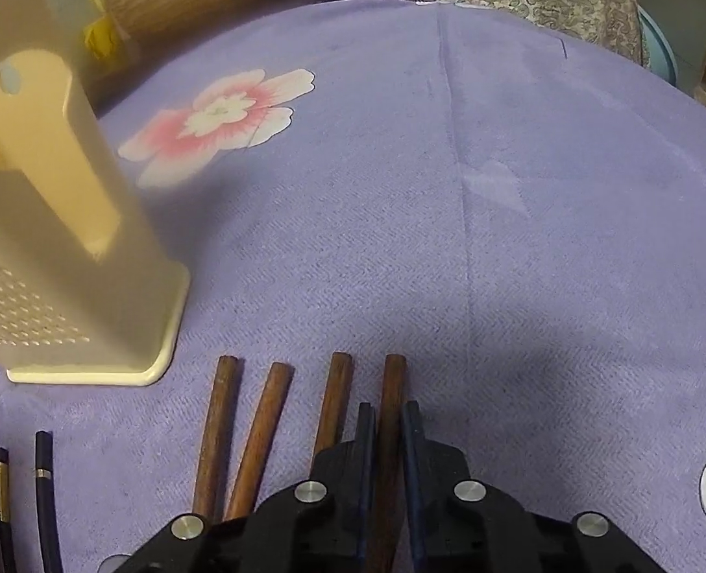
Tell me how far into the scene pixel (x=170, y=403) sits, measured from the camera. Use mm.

141

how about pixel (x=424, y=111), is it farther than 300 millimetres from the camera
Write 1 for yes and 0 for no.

0

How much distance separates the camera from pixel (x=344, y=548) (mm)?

64

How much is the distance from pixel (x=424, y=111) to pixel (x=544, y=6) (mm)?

452

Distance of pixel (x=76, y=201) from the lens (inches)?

4

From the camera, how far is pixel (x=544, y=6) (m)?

0.44

